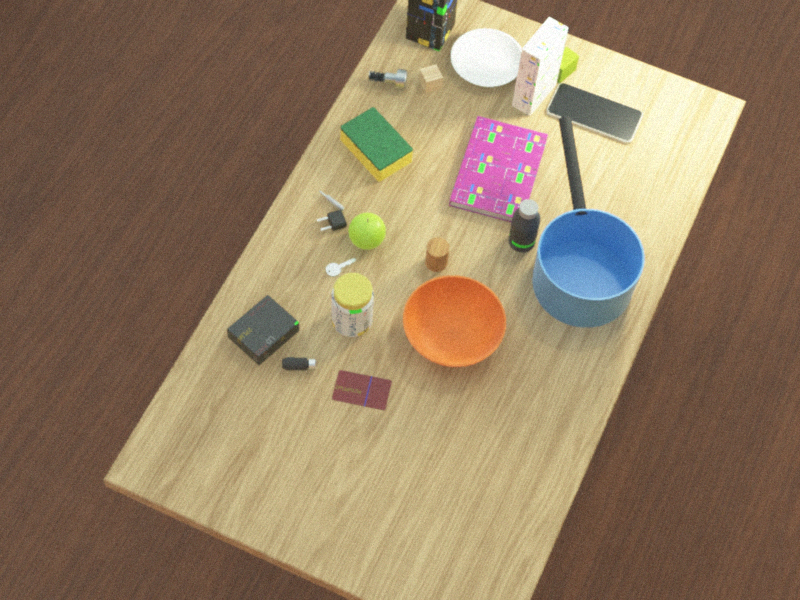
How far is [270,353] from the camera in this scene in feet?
7.639

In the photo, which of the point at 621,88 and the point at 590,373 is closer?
the point at 590,373

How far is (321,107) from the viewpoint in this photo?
354.7cm

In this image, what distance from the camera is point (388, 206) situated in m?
2.485

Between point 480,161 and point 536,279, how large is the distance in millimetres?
260

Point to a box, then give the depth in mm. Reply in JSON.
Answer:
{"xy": [539, 66], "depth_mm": 2471}

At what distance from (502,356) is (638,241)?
11.22 inches

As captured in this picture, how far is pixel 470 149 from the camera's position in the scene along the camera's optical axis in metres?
2.530

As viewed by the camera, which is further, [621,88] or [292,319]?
[621,88]

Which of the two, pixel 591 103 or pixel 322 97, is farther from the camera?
pixel 322 97

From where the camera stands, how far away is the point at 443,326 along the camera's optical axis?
7.778 feet

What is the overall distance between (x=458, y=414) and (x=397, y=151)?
18.94 inches

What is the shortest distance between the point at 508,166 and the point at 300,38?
128.3 centimetres

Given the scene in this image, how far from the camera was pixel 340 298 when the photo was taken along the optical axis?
2.276 m

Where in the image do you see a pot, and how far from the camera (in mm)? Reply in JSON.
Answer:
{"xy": [585, 256], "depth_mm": 2447}

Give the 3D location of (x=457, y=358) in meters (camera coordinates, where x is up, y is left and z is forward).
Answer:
(-0.093, -0.091, 2.340)

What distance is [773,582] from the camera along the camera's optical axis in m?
3.000

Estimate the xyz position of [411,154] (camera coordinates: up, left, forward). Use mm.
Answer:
(247, -20, 2508)

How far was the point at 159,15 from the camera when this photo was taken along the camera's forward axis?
3667 mm
